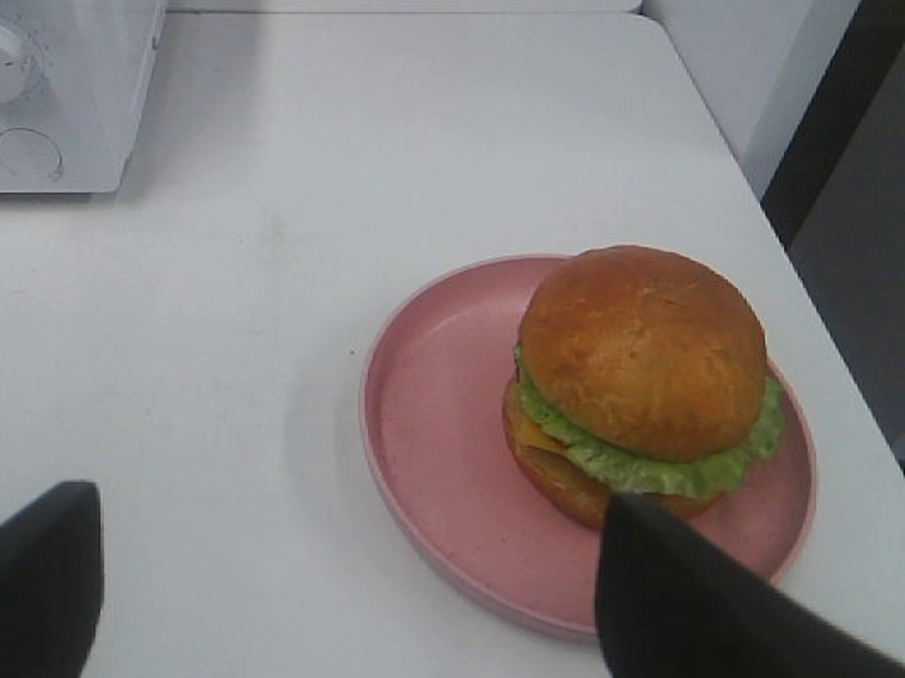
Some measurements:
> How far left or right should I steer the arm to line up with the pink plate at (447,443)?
For the pink plate at (447,443): 4.8 centimetres right.
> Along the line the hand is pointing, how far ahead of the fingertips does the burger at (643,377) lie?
20.2 centimetres more.
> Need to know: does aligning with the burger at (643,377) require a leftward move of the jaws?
no
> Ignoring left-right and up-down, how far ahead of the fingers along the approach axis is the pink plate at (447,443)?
I'd say 26.5 centimetres.
